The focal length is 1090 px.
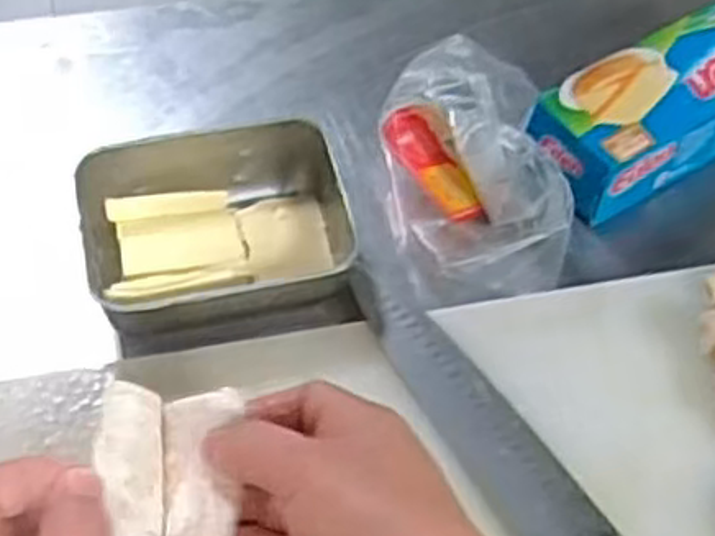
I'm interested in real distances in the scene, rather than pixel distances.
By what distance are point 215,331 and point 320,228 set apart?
0.260ft

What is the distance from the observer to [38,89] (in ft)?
2.164

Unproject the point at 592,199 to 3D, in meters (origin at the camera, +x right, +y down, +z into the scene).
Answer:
(0.127, -0.037, 0.596)

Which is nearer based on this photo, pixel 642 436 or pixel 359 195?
pixel 642 436

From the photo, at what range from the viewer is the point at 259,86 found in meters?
0.672

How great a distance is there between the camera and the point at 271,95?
26.31 inches

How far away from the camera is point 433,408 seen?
516 millimetres

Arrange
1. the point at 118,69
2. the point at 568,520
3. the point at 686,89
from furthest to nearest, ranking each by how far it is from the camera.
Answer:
the point at 118,69 > the point at 686,89 > the point at 568,520

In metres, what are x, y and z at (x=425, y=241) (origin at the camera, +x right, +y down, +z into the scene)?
(0.036, -0.014, 0.580)

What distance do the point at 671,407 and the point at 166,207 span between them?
0.279 m

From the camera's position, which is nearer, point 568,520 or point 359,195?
point 568,520

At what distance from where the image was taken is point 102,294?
52.8 centimetres

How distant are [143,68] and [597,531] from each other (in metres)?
0.392

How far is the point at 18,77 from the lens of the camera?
66.2cm

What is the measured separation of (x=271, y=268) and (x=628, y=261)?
0.198 m

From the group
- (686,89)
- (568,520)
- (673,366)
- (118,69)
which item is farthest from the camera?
(118,69)

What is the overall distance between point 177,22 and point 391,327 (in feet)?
0.921

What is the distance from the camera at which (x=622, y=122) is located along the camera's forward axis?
23.32 inches

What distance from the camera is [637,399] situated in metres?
0.535

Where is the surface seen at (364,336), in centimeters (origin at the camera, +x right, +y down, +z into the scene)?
(0.4, 3.4, 54.4)

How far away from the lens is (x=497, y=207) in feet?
1.948

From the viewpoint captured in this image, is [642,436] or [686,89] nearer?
[642,436]
